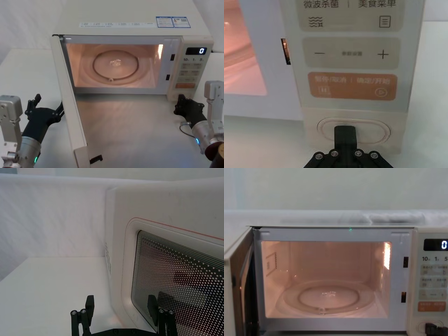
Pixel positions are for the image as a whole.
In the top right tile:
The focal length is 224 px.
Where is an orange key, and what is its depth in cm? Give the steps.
Pixel: (351, 86)
Endpoints: (309, 84), (397, 88)
Size in the image = √((397 − 309)² + (88 − 84)²) = 88 px
True size ≈ 6.0 cm
Depth = focal length × true size ÷ size in the image = 224 × 6.0 ÷ 88 = 15.3 cm
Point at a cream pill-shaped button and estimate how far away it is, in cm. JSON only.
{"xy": [370, 128], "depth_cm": 17.2}
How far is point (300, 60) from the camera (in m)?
0.146
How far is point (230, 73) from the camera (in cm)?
24.0
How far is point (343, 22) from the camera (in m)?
0.126
